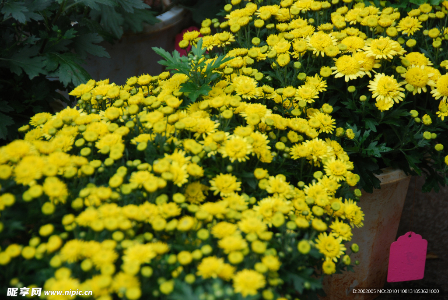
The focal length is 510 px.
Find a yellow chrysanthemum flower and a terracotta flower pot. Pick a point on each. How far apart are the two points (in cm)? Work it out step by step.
Yellow chrysanthemum flower: at (386, 88), depth ≈ 58.4 cm
Terracotta flower pot: at (372, 238), depth ≈ 69.2 cm
Difference in the image plane ≈ 19.1 cm
Depth difference = 69.2 - 58.4 = 10.8 cm
Straight-line distance = √(difference in the image plane² + depth difference²) = √(19.1² + 10.8²) = 21.9 cm
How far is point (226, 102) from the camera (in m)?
0.553
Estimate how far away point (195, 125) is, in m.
0.527
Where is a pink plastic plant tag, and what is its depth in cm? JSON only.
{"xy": [407, 258], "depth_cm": 63.1}
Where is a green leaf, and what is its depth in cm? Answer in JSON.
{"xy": [70, 69], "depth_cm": 71.2}
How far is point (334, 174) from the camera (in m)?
0.532
